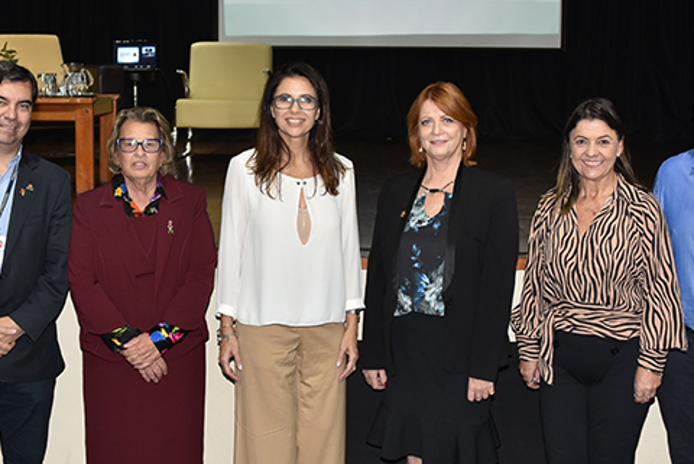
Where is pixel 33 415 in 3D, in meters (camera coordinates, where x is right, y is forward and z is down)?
(-0.91, 2.71, 0.53)

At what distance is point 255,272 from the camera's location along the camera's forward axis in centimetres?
257

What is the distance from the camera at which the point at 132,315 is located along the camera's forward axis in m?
2.57

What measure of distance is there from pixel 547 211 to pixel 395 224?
0.42 m

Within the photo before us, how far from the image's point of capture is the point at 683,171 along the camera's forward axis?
2599 millimetres

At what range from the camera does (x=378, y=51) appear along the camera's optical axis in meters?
8.84

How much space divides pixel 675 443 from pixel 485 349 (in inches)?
26.7

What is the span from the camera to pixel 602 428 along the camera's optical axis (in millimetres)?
2486

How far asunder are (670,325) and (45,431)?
5.96 ft

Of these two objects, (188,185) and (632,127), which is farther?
(632,127)

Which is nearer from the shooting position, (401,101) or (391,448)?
(391,448)

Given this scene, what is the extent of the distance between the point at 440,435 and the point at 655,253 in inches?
30.2

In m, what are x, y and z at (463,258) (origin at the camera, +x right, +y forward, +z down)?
(0.31, 2.48, 0.07)

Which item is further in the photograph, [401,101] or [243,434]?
[401,101]

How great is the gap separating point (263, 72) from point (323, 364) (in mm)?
5392

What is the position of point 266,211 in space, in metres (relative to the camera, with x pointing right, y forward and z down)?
(-0.22, 2.55, -0.06)

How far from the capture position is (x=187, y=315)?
2602 mm

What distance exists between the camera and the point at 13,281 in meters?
2.57

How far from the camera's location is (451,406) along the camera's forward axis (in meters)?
2.55

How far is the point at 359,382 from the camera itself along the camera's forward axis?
10.6ft

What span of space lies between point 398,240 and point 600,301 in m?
0.56
